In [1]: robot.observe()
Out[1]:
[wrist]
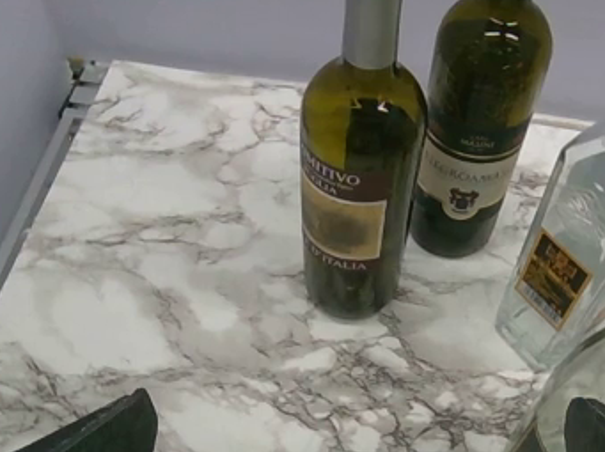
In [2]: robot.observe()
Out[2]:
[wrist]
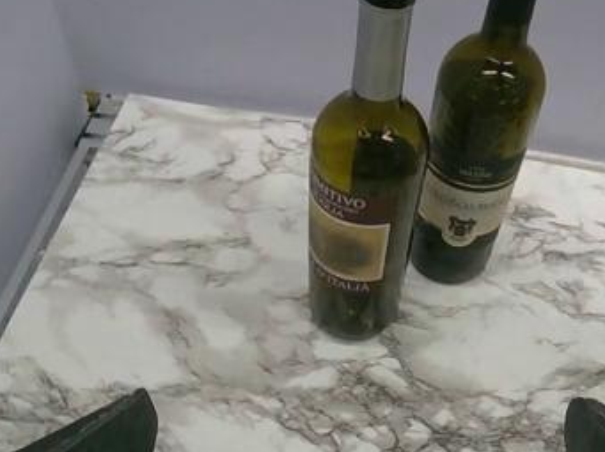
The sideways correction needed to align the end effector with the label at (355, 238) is 16 mm to the left.
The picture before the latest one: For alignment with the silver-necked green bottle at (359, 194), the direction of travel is left.
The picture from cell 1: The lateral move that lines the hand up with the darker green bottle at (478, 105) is 62 mm to the right.
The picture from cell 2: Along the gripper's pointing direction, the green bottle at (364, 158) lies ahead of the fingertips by 256 mm.
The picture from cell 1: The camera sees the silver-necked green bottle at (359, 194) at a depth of 409 mm.
